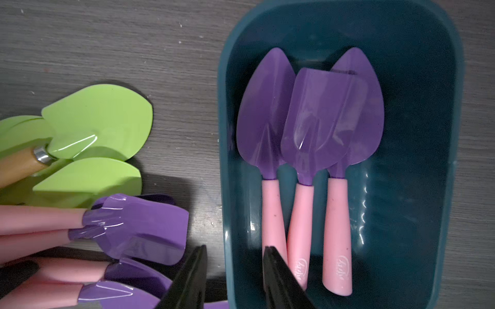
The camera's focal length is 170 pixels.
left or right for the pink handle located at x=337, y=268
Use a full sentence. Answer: In the photo, the pink handle located at x=337, y=268 is found to the right of the gripper.
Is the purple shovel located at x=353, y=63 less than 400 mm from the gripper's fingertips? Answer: yes
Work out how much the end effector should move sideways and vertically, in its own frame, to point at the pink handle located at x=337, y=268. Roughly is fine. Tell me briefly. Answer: It's 9 cm right and 6 cm down.
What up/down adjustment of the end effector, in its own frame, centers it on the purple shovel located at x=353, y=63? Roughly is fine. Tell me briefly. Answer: Go 9 cm up.
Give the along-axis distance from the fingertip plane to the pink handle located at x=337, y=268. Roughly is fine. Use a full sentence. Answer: The remaining forward travel before the fingers are even with the pink handle located at x=337, y=268 is 3 cm.
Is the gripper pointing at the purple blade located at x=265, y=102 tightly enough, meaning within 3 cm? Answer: no
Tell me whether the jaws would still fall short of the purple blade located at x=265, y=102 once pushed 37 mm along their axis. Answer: yes
